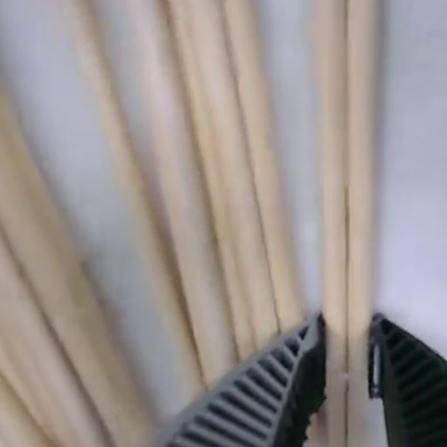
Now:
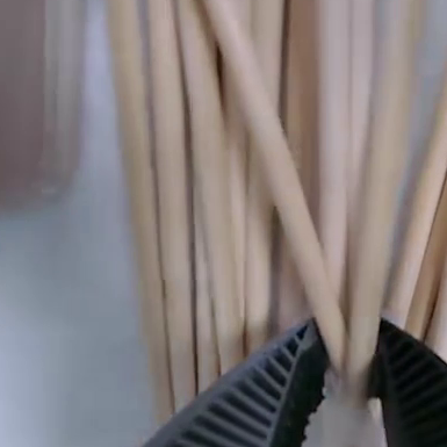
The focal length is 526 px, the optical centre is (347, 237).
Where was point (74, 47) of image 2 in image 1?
out of view
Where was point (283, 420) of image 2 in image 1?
on the gripper
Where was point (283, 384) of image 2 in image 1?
on the gripper
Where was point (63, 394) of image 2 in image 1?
out of view
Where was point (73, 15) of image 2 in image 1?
out of view
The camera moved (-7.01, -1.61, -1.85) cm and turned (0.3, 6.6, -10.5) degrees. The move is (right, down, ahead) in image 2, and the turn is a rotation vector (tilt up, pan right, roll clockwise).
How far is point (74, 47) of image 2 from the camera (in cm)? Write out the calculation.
In image 1: out of view, so can't triangulate
Depth by eye ≈ 10.1 cm
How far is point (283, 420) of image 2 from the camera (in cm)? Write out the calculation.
In image 1: it moves with the camera, so can't triangulate
Depth by eye ≈ 9.7 cm
